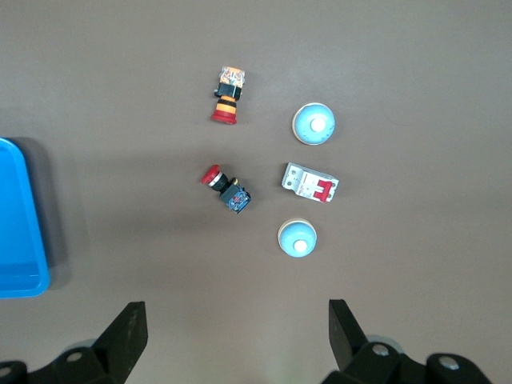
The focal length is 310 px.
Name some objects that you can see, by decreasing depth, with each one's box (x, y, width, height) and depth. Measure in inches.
blue plastic tray: [0, 138, 50, 160], 20.8 in
blue round toy: [278, 218, 39, 40], 19.4 in
small toy figure: [202, 165, 49, 49], 19.0 in
blue round toy: [292, 102, 43, 44], 17.6 in
small toy figure: [282, 162, 57, 40], 17.4 in
small toy figure: [211, 66, 34, 58], 17.4 in

